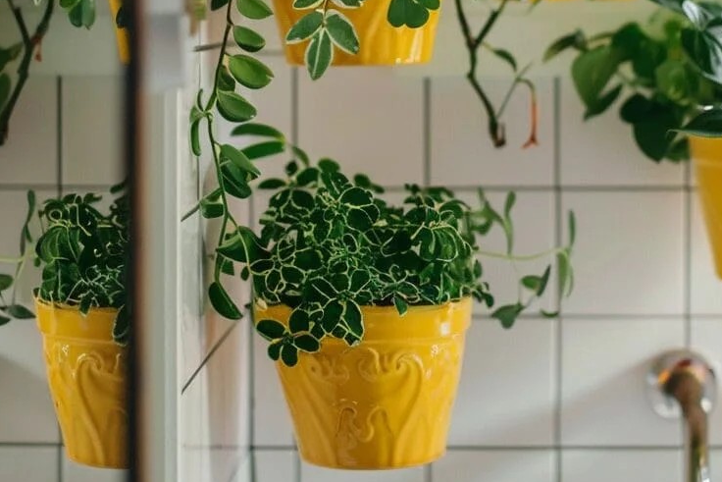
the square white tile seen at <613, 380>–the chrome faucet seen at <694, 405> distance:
0.09 m.
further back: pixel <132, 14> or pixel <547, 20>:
Pixel <547, 20>.
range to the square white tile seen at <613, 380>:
1.58 m.
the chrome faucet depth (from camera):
1.52 m.
